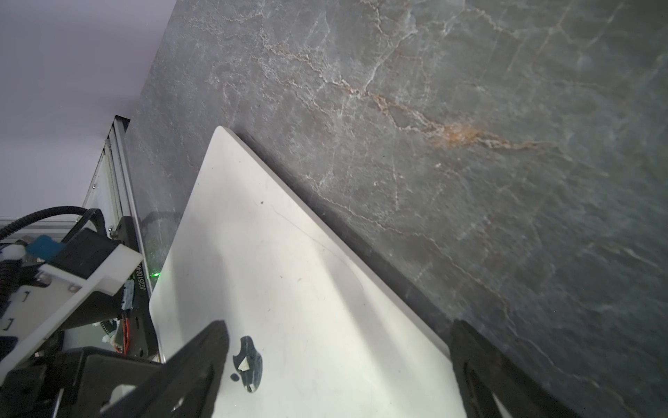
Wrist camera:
(1) How far off is the point at column 606, row 48 from whoever took this picture?
[A] 85 mm [B] 44 mm [C] 23 mm [D] 12 mm
Solution: A
(2) How far off is the point at column 537, row 249 from whoever took this picture?
[A] 91 mm [B] 42 mm [C] 19 mm [D] 9 mm
Solution: A
(3) How far off is the point at column 108, row 196 from whoever took this picture?
[A] 830 mm [B] 407 mm
Solution: B
(4) How far off is the point at column 405, row 73 from whoever took this picture?
[A] 35 mm [B] 67 mm [C] 127 mm [D] 19 mm
Solution: C
(5) How far off is the point at column 481, row 277 from whoever took this picture?
[A] 57 mm [B] 101 mm [C] 32 mm
Solution: B
(6) How far off is the point at column 167, row 389 from whoever took this picture?
[A] 30 mm [B] 45 mm [C] 68 mm [D] 20 mm
Solution: C
